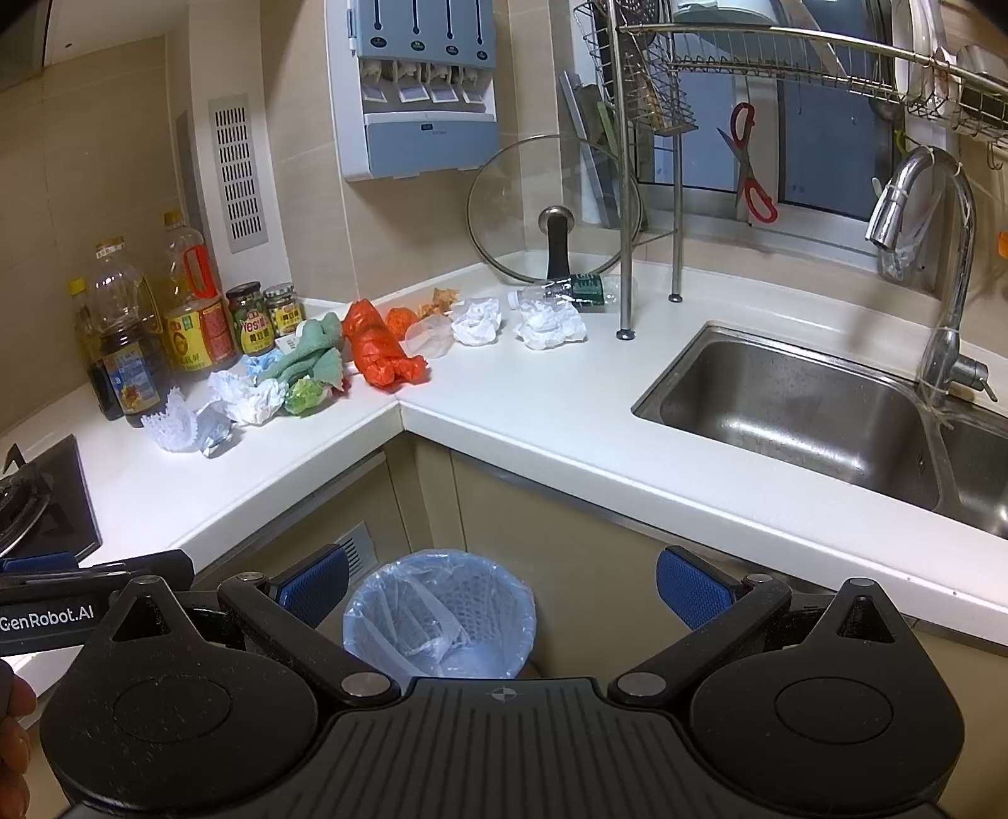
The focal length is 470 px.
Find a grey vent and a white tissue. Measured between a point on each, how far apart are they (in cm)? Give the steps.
Grey vent: pixel (229, 112), depth ≈ 59.0 cm
White tissue: pixel (474, 317), depth ≈ 67.7 cm
Difference in the image plane ≈ 60.0 cm
Depth difference = 67.7 − 59.0 = 8.7 cm
Distance = √(difference in the image plane² + depth difference²) = √(60.0² + 8.7²) = 60.6 cm
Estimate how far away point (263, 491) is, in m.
0.421
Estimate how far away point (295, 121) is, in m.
0.612
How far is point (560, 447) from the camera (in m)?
0.451
